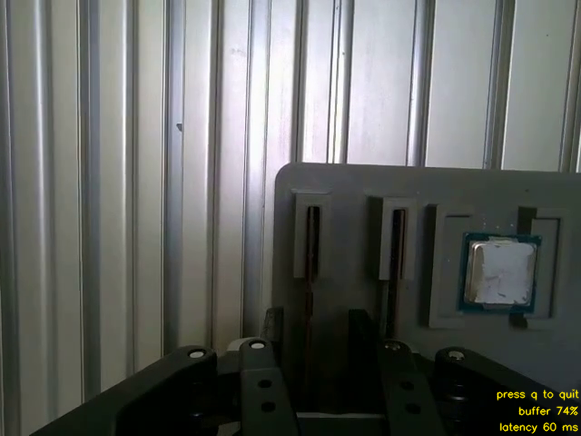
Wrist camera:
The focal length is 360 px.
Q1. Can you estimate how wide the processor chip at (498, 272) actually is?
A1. 3.3 centimetres

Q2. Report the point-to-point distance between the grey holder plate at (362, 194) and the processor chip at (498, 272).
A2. 7.1 centimetres

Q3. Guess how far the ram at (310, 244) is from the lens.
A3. 14.8 centimetres

